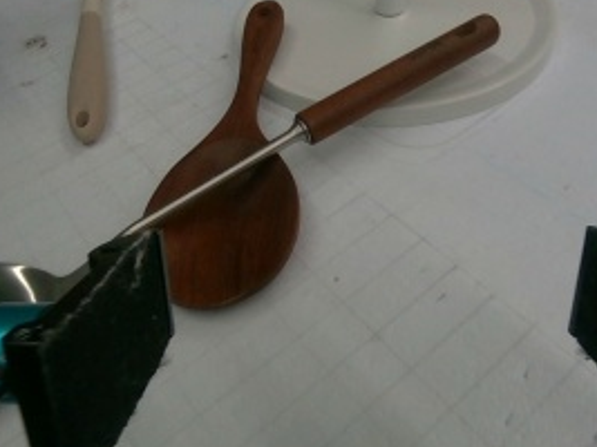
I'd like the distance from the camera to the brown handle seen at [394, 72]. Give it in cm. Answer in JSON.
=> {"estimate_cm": 24.1}
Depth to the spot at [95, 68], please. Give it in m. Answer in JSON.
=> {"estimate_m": 0.314}
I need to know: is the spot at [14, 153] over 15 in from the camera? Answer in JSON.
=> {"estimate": false}
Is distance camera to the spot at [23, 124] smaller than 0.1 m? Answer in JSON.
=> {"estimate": false}
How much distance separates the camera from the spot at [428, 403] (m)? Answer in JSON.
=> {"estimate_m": 0.170}
